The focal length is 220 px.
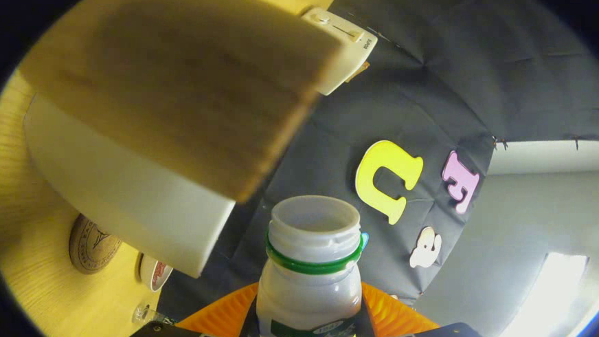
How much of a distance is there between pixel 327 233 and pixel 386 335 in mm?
61

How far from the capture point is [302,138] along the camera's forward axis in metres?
0.823

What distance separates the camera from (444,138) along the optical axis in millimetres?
1131

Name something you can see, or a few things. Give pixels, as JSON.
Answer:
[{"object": "yellow wood-grain table", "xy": [27, 234]}, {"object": "round brown coaster", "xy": [93, 243]}, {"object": "plain grey room wall", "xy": [554, 212]}, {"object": "white plastic clip-like fitting", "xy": [340, 45]}]

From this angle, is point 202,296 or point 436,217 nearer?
point 202,296

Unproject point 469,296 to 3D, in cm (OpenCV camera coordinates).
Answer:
(114.0, 93.8, 93.9)

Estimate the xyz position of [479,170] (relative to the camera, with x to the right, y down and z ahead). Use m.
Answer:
(1.284, -0.034, 1.243)

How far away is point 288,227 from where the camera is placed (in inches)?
3.18

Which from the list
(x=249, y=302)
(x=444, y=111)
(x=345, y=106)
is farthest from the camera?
(x=444, y=111)

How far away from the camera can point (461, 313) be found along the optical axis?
88.6 centimetres

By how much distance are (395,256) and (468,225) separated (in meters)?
0.826

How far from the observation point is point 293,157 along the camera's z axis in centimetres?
80.5

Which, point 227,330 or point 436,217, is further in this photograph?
point 436,217

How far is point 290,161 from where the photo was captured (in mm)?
800

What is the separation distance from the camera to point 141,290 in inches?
9.65

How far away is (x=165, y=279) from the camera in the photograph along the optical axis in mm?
292

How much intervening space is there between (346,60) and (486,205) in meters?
1.713

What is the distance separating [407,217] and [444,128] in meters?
0.675
